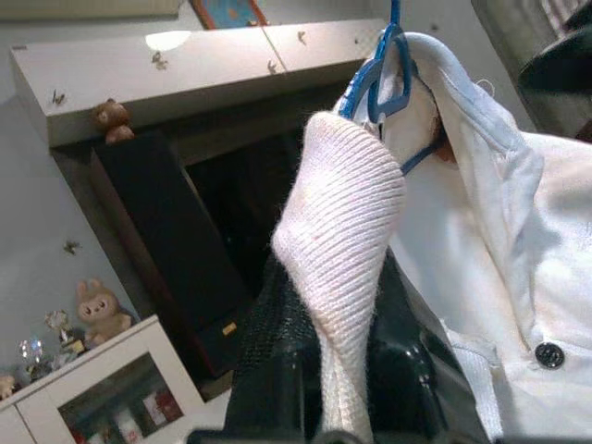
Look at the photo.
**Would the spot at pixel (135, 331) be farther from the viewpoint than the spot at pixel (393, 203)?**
yep

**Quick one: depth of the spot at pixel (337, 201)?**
6.1 centimeters

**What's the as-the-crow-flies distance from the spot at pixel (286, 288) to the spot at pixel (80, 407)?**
116.4 centimeters

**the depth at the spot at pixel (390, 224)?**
6.3 centimeters

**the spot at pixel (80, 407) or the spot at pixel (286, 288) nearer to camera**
the spot at pixel (286, 288)

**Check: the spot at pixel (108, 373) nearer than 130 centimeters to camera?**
yep

